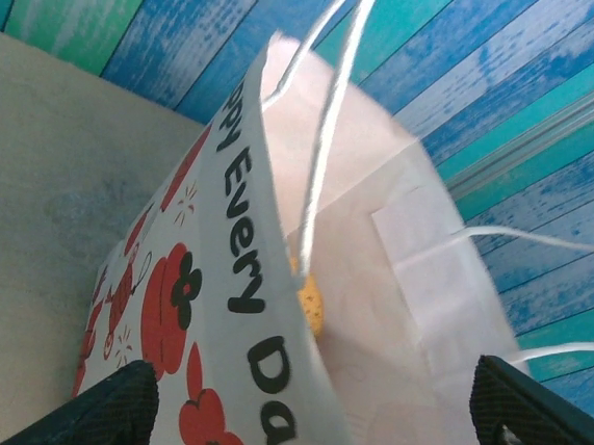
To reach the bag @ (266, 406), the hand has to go left.
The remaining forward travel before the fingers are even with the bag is 12 millimeters.
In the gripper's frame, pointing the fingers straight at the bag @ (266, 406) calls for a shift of 14 millimeters left and 22 millimeters down.
